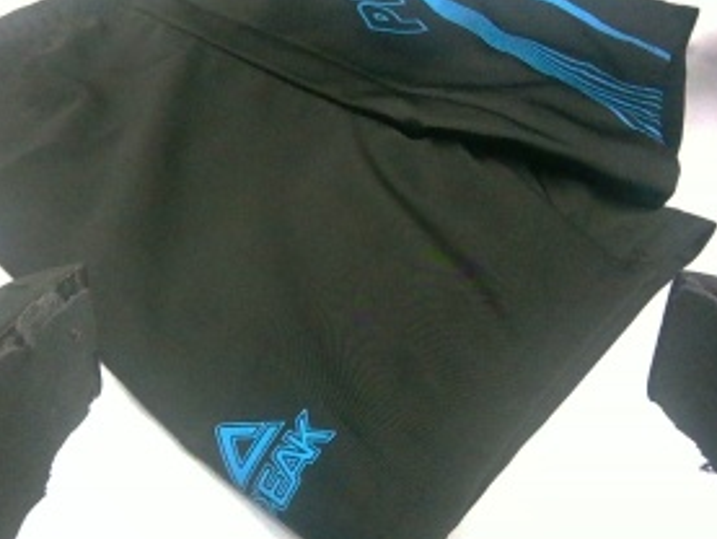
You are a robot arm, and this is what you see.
Along the camera's viewing axis, point <234, 84> is 27.2 cm out.
Point <104, 63> has a depth from the camera of 27.0 cm.
Looking through the camera, point <482, 66> is about 30.2 cm away.
From point <234, 84> to point <249, 193> it is 7.6 cm.
Point <511, 309> sits 20.9 cm from the camera.
